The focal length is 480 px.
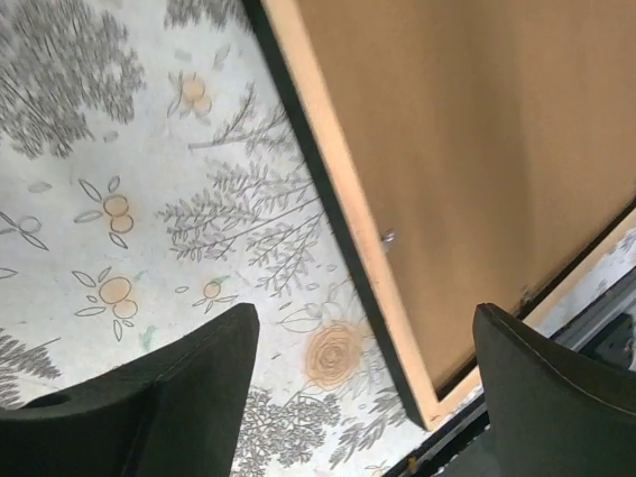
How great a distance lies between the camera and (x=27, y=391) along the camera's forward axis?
0.21m

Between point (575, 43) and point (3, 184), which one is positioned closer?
point (3, 184)

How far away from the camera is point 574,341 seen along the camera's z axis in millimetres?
438

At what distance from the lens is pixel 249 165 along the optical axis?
243mm

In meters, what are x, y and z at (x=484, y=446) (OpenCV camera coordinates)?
(0.139, 0.173, 0.385)

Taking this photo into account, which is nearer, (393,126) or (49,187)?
(49,187)

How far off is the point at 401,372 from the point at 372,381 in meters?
0.02

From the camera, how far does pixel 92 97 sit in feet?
0.67

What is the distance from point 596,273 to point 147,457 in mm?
473

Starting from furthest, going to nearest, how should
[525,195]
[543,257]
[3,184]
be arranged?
[543,257] > [525,195] > [3,184]

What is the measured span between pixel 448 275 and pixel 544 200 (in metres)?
0.11

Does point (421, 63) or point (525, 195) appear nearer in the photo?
point (421, 63)

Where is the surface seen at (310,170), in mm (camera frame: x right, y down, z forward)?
(-3, -36, 260)

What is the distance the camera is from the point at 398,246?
0.943ft

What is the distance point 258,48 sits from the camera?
0.772ft

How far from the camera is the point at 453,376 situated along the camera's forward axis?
1.090 feet

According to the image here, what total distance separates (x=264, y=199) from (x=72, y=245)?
0.09 m

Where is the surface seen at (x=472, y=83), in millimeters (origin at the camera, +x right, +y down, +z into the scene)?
(100, -100, 301)

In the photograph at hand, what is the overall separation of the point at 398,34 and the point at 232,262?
0.15 metres

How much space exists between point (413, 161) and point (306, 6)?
0.336 feet

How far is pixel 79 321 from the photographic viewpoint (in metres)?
0.21

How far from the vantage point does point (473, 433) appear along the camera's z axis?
14.88 inches

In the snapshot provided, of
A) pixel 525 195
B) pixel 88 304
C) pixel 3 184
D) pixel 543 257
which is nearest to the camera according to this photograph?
pixel 3 184
